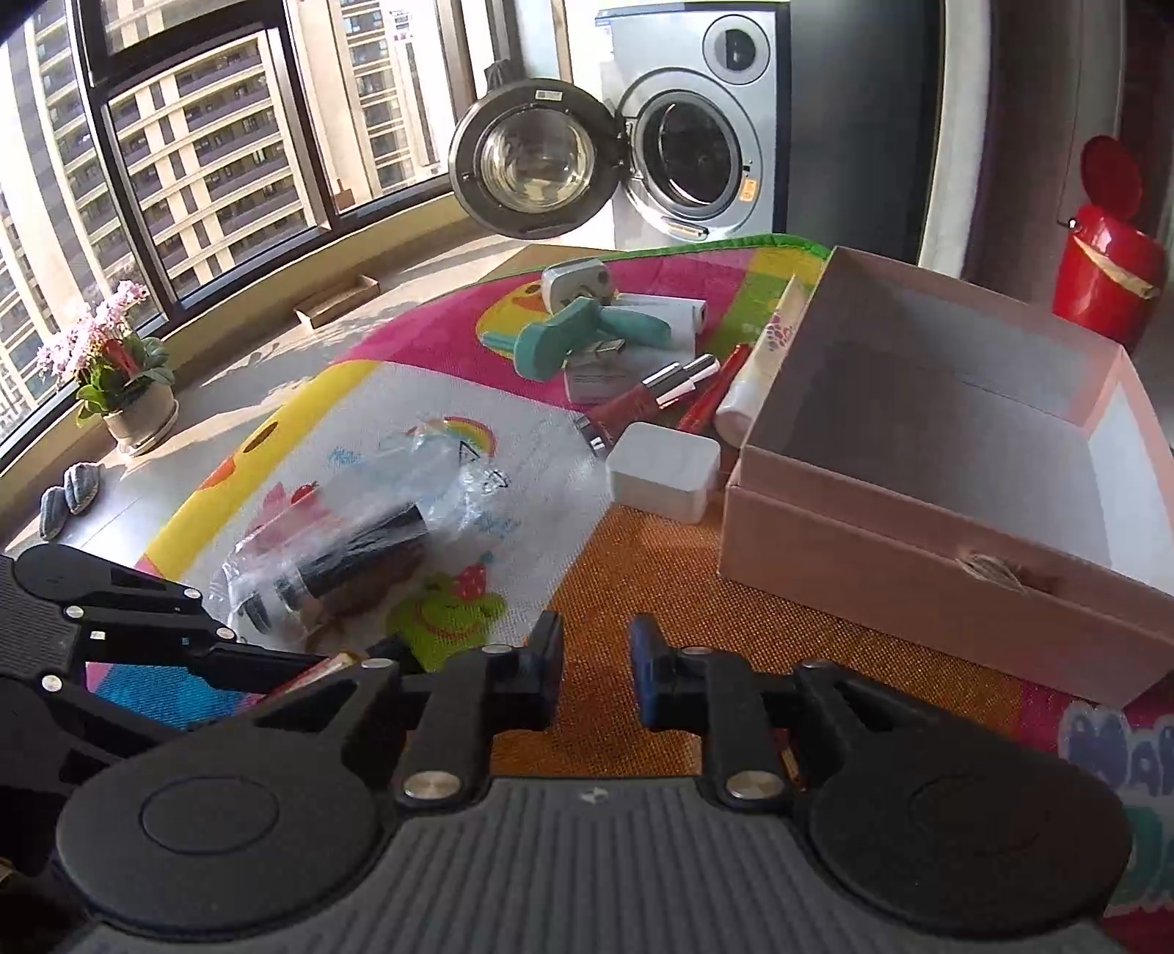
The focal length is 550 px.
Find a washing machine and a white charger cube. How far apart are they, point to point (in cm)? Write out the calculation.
Washing machine: pixel (690, 147), depth ≈ 129.2 cm
White charger cube: pixel (665, 470), depth ≈ 22.3 cm
Offset in the image plane ≈ 98.8 cm
Depth offset = 129.2 − 22.3 = 106.9 cm
Straight-line distance = √(offset in the image plane² + depth offset²) = √(98.8² + 106.9²) = 145.6 cm
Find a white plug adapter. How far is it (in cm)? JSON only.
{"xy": [577, 283], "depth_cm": 33.5}
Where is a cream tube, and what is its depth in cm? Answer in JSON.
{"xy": [764, 353], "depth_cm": 25.9}
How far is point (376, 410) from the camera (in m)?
0.299
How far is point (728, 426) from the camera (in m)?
0.246
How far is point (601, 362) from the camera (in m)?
0.277
